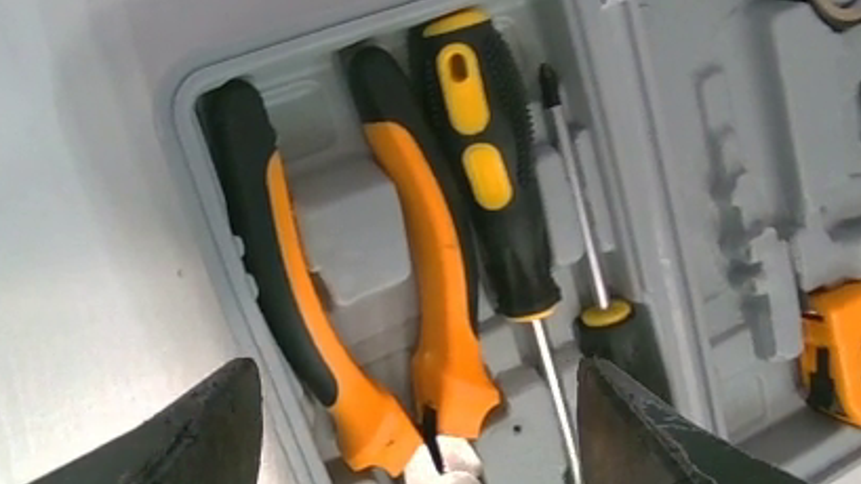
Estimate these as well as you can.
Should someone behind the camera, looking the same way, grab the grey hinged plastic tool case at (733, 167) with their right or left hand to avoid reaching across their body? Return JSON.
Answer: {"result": "right"}
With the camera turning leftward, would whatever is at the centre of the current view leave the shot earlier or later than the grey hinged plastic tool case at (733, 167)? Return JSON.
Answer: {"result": "later"}
